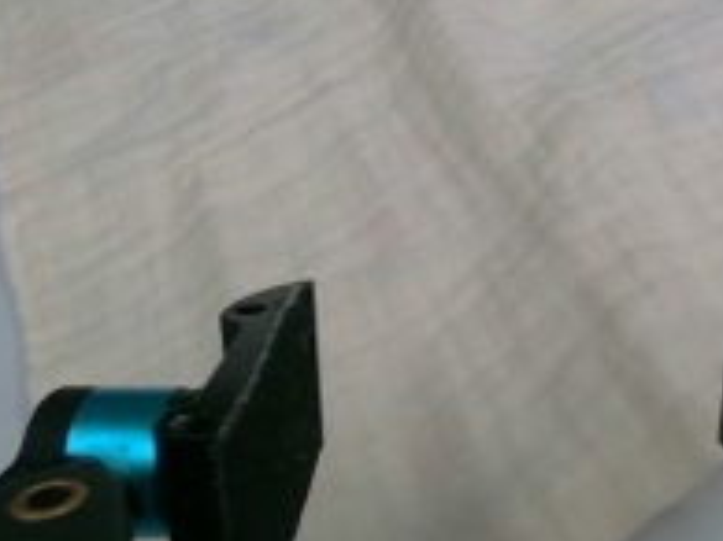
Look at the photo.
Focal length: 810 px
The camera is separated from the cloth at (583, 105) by 18.0 cm.
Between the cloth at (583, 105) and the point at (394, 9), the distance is 6.5 cm.
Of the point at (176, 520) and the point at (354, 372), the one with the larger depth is the point at (354, 372).
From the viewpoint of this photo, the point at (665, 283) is 14.6 cm away.
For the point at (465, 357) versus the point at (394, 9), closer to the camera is the point at (465, 357).
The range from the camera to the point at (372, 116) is 19.4 cm.
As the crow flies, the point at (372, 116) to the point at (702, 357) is 9.6 cm.
